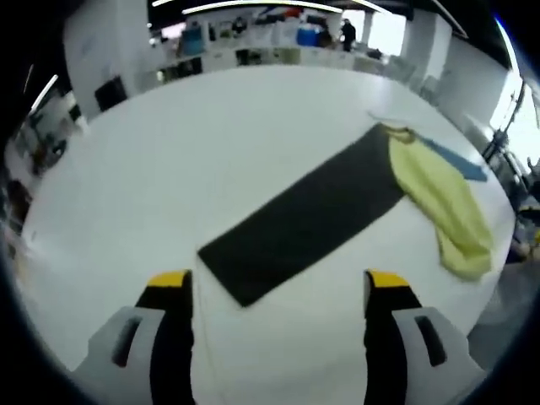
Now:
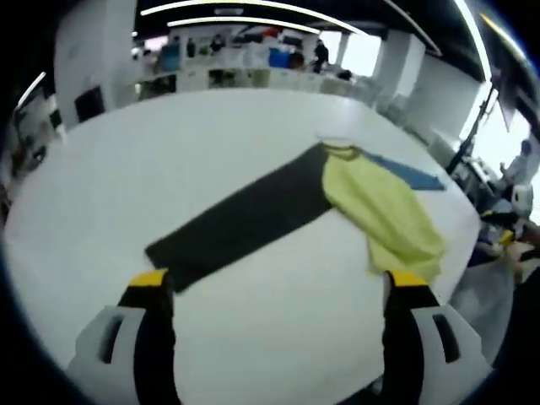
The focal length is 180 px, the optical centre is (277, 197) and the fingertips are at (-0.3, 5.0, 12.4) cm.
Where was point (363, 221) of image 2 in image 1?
[432, 211]
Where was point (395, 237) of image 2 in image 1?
[459, 230]
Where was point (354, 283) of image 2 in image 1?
[429, 278]
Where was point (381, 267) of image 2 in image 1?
[449, 261]
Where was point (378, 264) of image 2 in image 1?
[447, 258]
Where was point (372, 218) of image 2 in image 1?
[439, 208]
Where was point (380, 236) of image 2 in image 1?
[446, 228]
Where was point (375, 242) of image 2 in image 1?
[443, 235]
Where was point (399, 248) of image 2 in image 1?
[462, 241]
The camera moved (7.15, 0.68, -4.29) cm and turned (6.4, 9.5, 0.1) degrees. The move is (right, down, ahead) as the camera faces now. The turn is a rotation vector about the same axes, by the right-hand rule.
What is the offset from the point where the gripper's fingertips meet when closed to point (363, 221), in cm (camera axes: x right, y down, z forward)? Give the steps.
In image 1: (432, 211)
Lens distortion: too large to triangulate
Depth: about 30.2 cm
Right of the camera: about 15.8 cm
Down from the camera: about 4.3 cm
From the fingertips = (right, down, depth) - fingertips = (15.8, 4.3, 30.2) - (-0.3, 5.0, 12.4) = (16.1, -0.7, 17.8) cm
Between the fingers? no
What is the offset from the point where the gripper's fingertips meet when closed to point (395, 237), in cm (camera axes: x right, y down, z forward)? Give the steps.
In image 1: (459, 230)
Lens distortion: too large to triangulate
Depth: about 27.0 cm
Right of the camera: about 21.5 cm
Down from the camera: about 7.2 cm
From the fingertips = (right, down, depth) - fingertips = (21.5, 7.2, 27.0) - (-0.3, 5.0, 12.4) = (21.8, 2.2, 14.6) cm
Between the fingers? no
